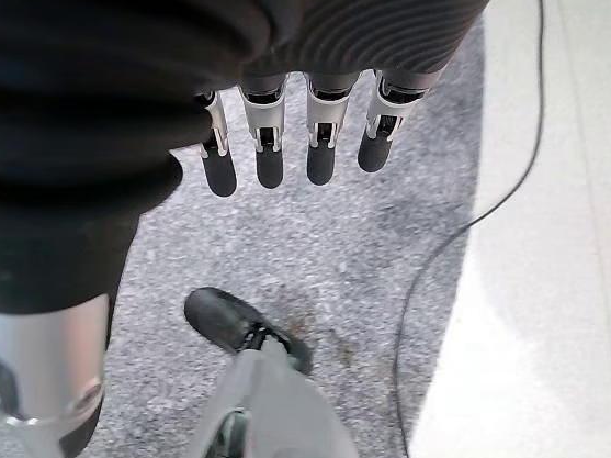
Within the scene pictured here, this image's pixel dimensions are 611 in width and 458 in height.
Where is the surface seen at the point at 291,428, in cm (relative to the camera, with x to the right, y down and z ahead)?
(-0.9, 12.3, 20.5)

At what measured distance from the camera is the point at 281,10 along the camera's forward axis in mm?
65

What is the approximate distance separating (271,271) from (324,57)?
43.2cm

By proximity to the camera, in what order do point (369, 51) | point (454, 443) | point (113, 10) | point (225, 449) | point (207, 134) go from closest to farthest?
point (113, 10) < point (207, 134) < point (369, 51) < point (225, 449) < point (454, 443)

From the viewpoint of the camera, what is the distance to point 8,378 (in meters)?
0.05

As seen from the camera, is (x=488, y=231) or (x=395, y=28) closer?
(x=395, y=28)

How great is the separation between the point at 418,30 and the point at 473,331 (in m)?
0.56

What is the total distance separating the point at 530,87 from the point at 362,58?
0.73 m

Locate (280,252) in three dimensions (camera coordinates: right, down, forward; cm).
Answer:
(-3.9, 3.6, 52.2)

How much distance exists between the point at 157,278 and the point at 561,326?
639mm

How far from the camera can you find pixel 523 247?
1.962 ft

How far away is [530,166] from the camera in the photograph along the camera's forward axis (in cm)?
63.5

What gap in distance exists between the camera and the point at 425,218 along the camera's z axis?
57.2 centimetres

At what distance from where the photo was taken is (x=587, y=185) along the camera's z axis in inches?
25.44

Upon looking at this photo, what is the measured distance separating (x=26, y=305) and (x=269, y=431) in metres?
0.18

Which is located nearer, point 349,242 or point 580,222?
point 349,242

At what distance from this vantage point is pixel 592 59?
0.72 m

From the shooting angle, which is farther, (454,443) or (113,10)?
(454,443)

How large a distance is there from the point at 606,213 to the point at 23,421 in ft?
2.69

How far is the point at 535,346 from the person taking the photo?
21.84 inches

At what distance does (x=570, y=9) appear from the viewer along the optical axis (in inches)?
29.67

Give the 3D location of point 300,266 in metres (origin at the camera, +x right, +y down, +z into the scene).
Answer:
(-0.009, 0.057, 0.521)

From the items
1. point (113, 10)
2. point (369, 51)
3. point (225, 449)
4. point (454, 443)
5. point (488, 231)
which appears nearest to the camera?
point (113, 10)
